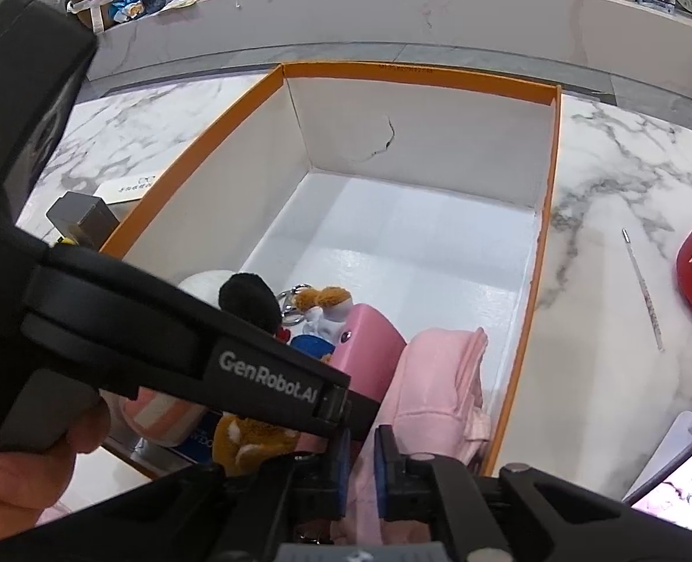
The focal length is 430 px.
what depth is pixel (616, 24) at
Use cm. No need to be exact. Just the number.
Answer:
109
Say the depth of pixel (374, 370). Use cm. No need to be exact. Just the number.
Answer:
18
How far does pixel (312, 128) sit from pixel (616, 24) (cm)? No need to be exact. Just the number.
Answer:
142
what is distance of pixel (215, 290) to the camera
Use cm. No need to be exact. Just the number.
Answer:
22
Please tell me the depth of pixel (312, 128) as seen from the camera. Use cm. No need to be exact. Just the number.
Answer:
35
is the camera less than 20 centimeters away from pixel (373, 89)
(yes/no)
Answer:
no
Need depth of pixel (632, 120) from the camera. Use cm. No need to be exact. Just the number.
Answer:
40
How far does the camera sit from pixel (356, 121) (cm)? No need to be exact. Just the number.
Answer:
33
